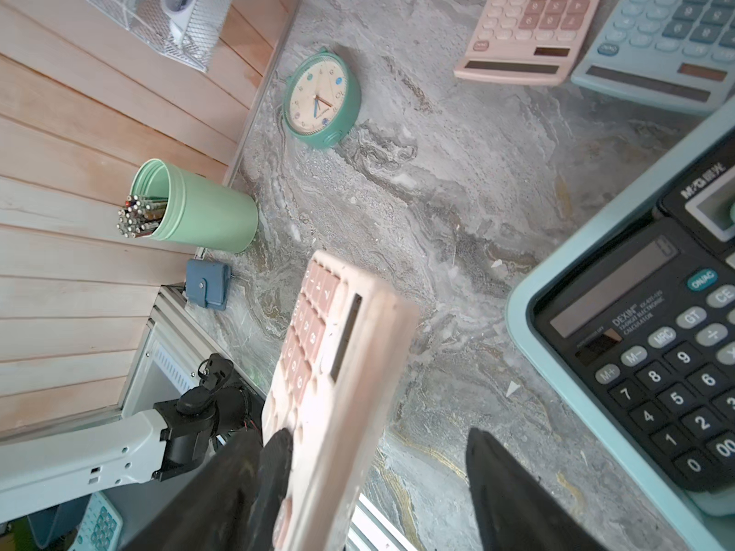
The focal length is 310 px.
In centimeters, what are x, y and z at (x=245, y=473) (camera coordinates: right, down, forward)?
(-3.4, 5.1, 8.5)

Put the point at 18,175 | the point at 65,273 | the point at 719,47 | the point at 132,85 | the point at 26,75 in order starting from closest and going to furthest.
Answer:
the point at 719,47, the point at 26,75, the point at 18,175, the point at 132,85, the point at 65,273

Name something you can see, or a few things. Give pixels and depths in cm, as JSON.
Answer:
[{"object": "storage box", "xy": [519, 310], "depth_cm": 22.2}]

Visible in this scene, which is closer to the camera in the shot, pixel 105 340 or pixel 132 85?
pixel 132 85

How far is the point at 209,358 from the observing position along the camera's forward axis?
1.825 feet

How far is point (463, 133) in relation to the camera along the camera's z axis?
396 mm

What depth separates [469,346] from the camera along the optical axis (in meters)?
0.37

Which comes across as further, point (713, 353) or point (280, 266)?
point (280, 266)

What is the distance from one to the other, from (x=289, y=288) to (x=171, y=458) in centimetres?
25.1

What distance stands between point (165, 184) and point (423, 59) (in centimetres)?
39.6

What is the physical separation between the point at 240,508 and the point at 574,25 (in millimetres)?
469

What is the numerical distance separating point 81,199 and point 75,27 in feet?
0.70

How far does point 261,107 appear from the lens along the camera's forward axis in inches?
22.23

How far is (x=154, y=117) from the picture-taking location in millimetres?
492

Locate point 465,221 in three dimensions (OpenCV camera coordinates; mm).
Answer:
(122, -64, 387)

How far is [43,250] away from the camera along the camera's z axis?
45.4cm

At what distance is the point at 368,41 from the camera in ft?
1.54

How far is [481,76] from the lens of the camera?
35.2 centimetres
